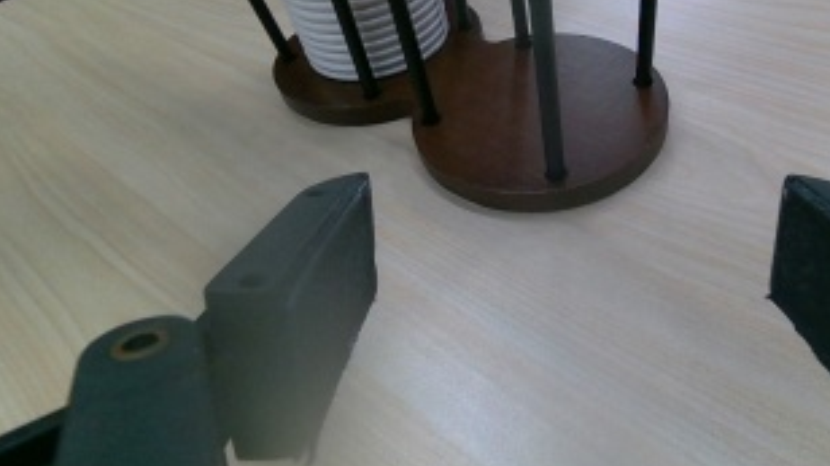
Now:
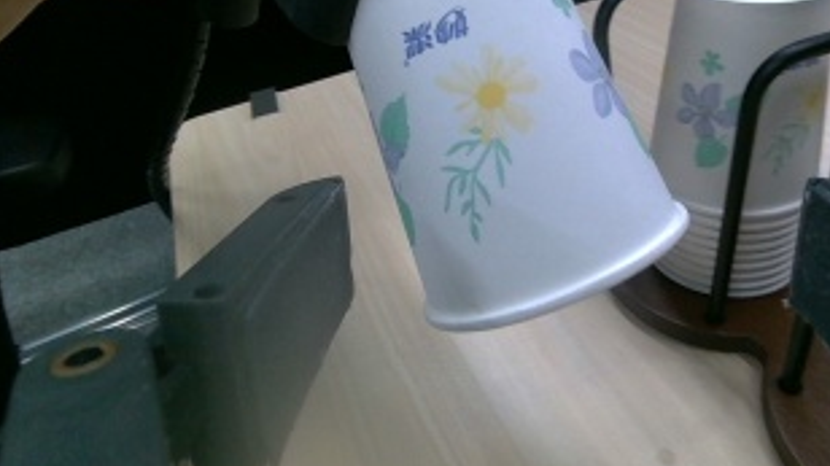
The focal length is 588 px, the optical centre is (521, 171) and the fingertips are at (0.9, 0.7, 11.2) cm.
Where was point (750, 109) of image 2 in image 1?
out of view
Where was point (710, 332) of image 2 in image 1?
[369, 105]
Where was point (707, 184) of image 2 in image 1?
out of view
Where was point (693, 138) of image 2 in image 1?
out of view
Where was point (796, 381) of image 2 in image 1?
[434, 114]
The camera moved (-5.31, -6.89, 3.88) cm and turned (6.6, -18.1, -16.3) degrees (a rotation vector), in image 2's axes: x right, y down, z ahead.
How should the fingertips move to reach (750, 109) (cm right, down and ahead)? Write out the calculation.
In image 1: out of view, so can't triangulate
Estimated depth ≈ 17.8 cm
Right of the camera = (x - centre x) * depth / focal length = (750 - 521) * 17.8 / 588 = 6.9 cm
Down from the camera = (y - centre y) * depth / focal length = (109 - 171) * 17.8 / 588 = -1.9 cm
From the fingertips = (right, down, depth) - fingertips = (6.9, -1.9, 17.8) - (0.9, 0.7, 11.2) = (6.0, -2.6, 6.6) cm
Between the fingers? no
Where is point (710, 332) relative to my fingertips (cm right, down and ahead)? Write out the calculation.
In image 1: (369, 105)
Lens distortion: small
Without the rotation = (369, 105) rotated by (-6.6, 18.1, 16.3) degrees = (570, 161)
Disparity in y = 161 - 332 = -171 px
Pixels from centre = 161 - 171 = -10 px
Depth = (focal length * move down - pixels from centre * move ahead) / disparity = (588 * (-6.89) - (-10) * 3.88) / (-171) = (-4051.32 - (-38.8)) / (-171) = -4012.52 / (-171) = 23.5 cm
Right of the camera = (x - centre x) * depth / focal length = (710 - 521) * 23.5 / 588 = 7.6 cm
Down from the camera = (y - centre y) * depth / focal length = (332 - 171) * 23.5 / 588 = 6.4 cm
From the fingertips = (right, down, depth) - fingertips = (7.6, 6.4, 23.5) - (0.9, 0.7, 11.2) = (6.7, 5.7, 12.3) cm
Between the fingers? no
